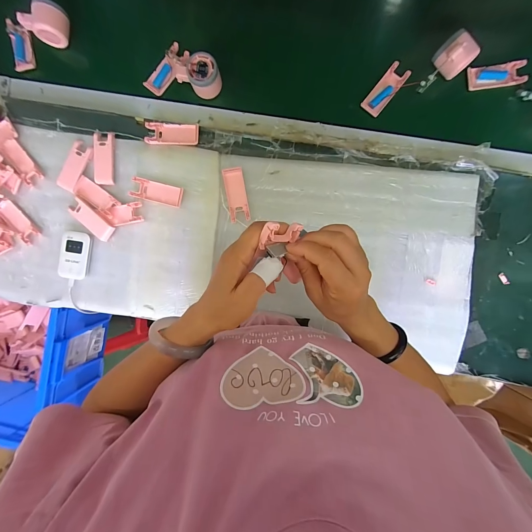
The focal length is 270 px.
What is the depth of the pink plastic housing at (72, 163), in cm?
54.9
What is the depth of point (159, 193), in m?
0.533
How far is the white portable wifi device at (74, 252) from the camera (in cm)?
55.5
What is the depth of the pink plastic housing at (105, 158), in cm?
54.5
